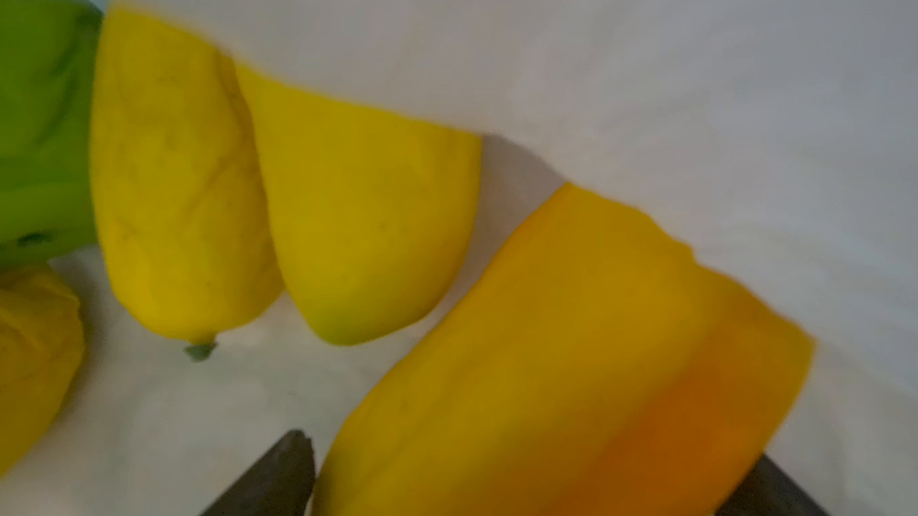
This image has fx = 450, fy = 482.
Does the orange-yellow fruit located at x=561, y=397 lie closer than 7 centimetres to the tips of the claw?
yep
